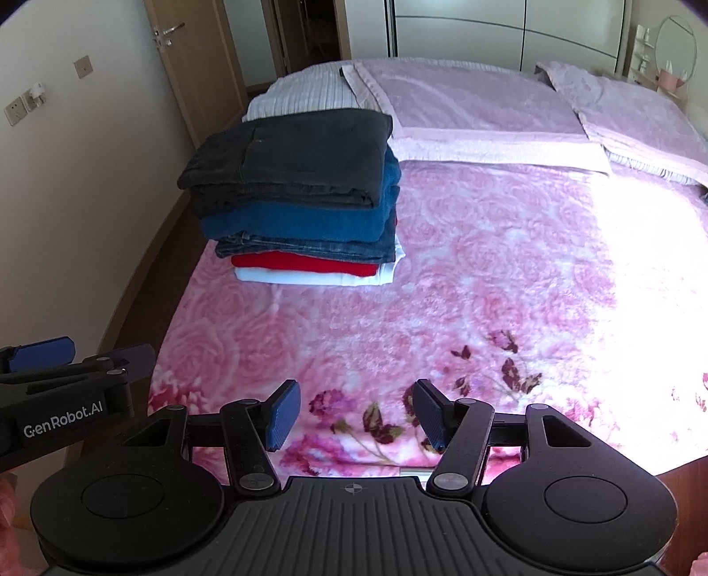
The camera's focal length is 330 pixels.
> In this photo, does the point at column 520, row 270 lie less than 40 cm from the point the shot was taken from?
no
> Compared with the point at column 314, row 30, is the point at column 576, row 319 farther from the camera?
no
> At what distance from the camera does the point at column 467, row 189 appear?
about 70.7 cm
> Find which of the point at column 219, row 358 and the point at column 136, row 325 lies farther from the camera.
the point at column 136, row 325
> The point at column 324, row 457 — depth?
about 38.2 cm
> How far apart are the point at column 314, row 30 and the point at column 576, row 319 in real space, point to point?
about 456.6 cm
